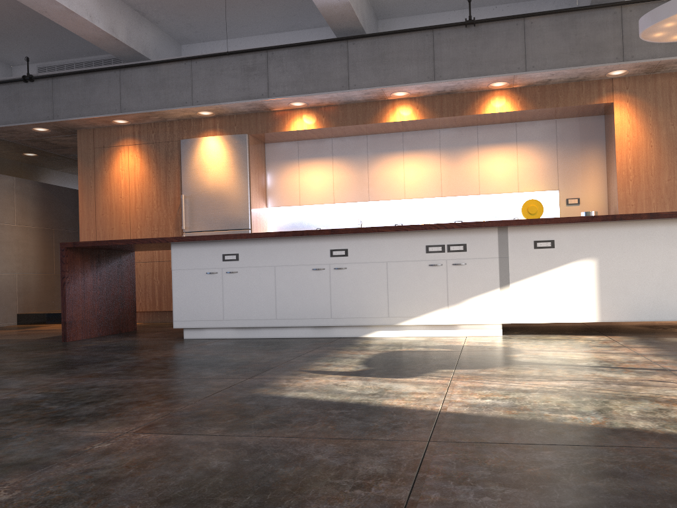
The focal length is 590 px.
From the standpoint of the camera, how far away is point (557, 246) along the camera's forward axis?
481cm

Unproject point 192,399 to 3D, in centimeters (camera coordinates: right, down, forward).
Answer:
(-78, 61, 269)

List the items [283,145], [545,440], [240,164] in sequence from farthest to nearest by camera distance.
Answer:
1. [283,145]
2. [240,164]
3. [545,440]

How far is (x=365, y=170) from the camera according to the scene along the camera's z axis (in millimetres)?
7872

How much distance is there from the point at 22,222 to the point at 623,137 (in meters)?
8.25

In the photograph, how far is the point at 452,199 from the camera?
7858 mm

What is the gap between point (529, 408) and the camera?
7.56 feet

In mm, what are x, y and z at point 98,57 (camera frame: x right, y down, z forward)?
(-3961, -3134, 8757)

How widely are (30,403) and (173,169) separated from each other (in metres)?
5.60

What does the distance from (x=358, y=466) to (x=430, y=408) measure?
75 centimetres

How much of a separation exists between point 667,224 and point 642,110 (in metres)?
2.57

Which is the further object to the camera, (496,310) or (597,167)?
(597,167)

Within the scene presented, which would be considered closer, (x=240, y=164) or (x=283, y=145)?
(x=240, y=164)

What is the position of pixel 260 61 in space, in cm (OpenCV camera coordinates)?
(-125, -248, 710)

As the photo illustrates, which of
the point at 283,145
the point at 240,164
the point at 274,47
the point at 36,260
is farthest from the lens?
the point at 36,260

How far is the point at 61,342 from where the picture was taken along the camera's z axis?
219 inches

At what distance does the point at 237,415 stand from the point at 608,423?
54.8 inches

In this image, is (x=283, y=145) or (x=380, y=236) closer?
(x=380, y=236)

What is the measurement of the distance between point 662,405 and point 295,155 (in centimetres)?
651

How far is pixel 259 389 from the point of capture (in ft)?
9.49

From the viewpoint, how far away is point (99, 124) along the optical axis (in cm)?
793

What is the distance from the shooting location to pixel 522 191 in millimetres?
7441

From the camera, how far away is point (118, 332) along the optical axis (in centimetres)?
642
